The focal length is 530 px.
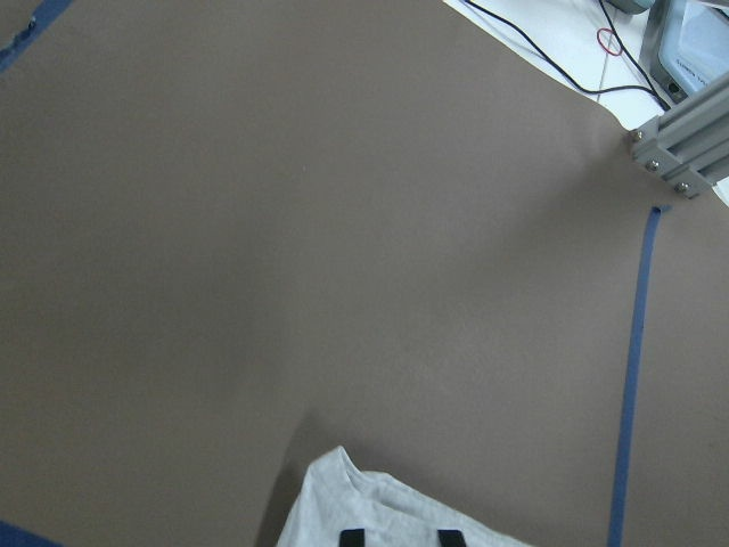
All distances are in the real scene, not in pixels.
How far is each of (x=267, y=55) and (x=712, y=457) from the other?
0.386 meters

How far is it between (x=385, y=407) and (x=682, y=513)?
0.686 ft

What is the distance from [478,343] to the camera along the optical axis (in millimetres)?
307

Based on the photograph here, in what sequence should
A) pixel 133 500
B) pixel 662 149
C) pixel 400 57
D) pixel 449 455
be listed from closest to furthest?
pixel 133 500, pixel 449 455, pixel 400 57, pixel 662 149

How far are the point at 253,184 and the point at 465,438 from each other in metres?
0.178

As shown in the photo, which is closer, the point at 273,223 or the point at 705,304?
the point at 273,223

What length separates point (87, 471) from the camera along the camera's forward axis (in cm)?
21.3

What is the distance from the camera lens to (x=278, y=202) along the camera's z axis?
0.288 meters

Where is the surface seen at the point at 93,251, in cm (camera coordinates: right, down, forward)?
(-12.4, -1.2, 24.2)

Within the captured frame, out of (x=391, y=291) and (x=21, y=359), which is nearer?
(x=21, y=359)

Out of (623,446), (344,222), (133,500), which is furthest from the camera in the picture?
(623,446)

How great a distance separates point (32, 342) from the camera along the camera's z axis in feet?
0.724

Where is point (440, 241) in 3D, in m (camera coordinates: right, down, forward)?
(0.046, -0.022, 0.322)

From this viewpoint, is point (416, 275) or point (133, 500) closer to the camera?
point (133, 500)

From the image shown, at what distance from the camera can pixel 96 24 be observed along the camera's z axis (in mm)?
279

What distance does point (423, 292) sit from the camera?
30.4cm

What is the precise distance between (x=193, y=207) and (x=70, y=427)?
0.115m

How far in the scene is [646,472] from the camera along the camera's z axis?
1.065ft

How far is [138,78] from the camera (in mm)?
279

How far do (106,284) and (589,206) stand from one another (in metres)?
0.321

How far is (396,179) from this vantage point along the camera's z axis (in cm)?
32.5

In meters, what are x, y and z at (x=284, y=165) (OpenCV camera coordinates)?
(-0.045, -0.062, 0.297)

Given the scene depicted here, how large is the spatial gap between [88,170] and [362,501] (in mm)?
202
